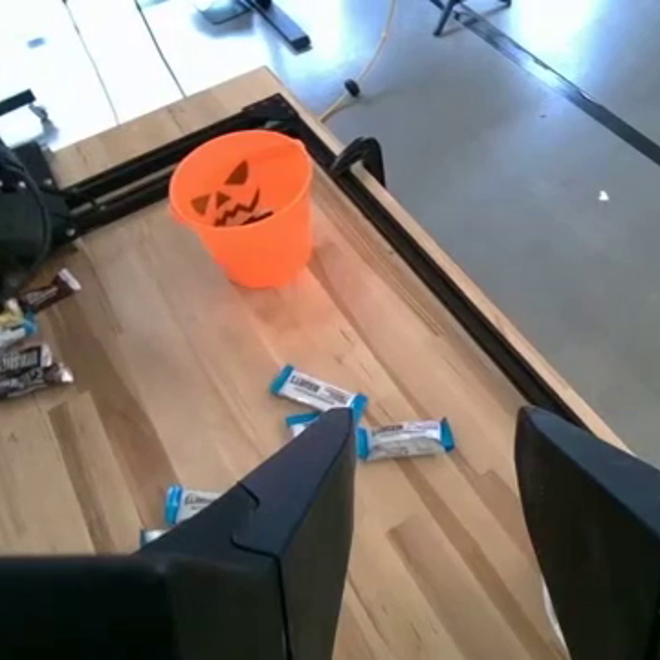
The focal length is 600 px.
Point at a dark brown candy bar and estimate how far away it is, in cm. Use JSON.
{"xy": [43, 376], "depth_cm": 61.5}
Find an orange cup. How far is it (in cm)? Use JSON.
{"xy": [239, 186], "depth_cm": 69.2}
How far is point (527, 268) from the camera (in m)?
1.77
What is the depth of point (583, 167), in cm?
199.6
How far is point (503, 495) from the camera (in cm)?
53.0
